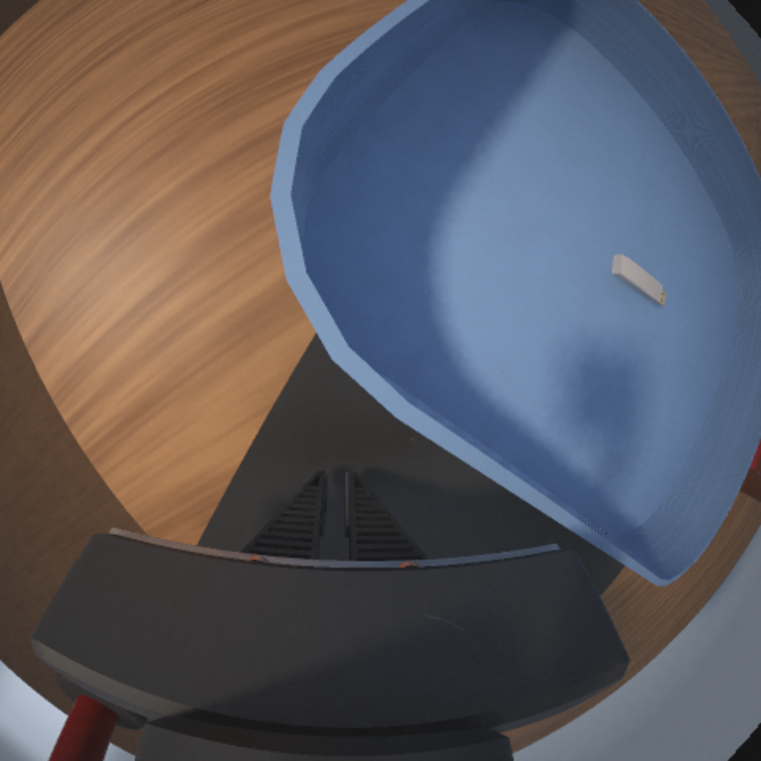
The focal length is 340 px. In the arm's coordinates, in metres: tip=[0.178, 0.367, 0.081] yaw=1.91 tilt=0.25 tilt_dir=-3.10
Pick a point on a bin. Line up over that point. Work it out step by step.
Bin: pixel (523, 248)
Going straight down, the gripper lands at: (335, 469)
Offset right in the picture ~ 0.070 m
Offset up in the picture ~ 0.089 m
Picture right, in the arm's axes = (cos(yaw), sin(yaw)) = (cos(1.91), sin(1.91)) = (-0.333, 0.943)
Picture up, in the arm's axes = (-sin(yaw), cos(yaw)) = (-0.943, -0.333)
Move = offset right * picture right + offset up * picture up = 0.070 * (-0.333, 0.943) + 0.089 * (-0.943, -0.333) = (-0.107, 0.036) m
New position = tip + move = (0.178, 0.367) + (-0.107, 0.036) = (0.071, 0.403) m
Length of the move = sqrt((-0.107)**2 + 0.036**2) = 0.113 m
Lined up already (within 0.02 m)? 0.113 >= 0.02, so no
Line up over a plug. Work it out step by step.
Plug: pixel (638, 279)
Going straight down, the gripper lands at: (335, 469)
Offset right in the picture ~ 0.138 m
Offset up in the picture ~ 0.087 m
Picture right, in the arm's axes = (cos(yaw), sin(yaw)) = (cos(1.91), sin(1.91)) = (-0.333, 0.943)
Picture up, in the arm's axes = (-sin(yaw), cos(yaw)) = (-0.943, -0.333)
Move = offset right * picture right + offset up * picture up = 0.138 * (-0.333, 0.943) + 0.087 * (-0.943, -0.333) = (-0.128, 0.101) m
New position = tip + move = (0.178, 0.367) + (-0.128, 0.101) = (0.050, 0.468) m
Length of the move = sqrt((-0.128)**2 + 0.101**2) = 0.163 m
Lined up already (within 0.02 m)? 0.163 >= 0.02, so no
